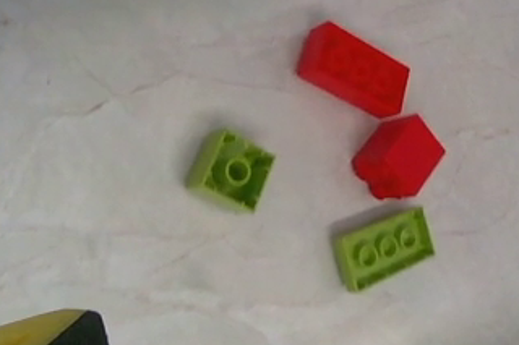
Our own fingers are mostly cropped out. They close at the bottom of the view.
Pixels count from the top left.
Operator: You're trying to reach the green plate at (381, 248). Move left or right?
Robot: Right
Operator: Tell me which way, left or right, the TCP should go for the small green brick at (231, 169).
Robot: Left
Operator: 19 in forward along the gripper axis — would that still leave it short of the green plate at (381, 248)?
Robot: No
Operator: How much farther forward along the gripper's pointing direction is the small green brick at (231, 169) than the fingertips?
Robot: 0.203 m
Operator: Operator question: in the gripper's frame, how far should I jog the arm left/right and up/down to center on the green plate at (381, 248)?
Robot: 0.026 m right / 0.163 m down
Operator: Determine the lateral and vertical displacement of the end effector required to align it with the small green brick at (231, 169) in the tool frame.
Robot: 0.053 m left / 0.097 m down
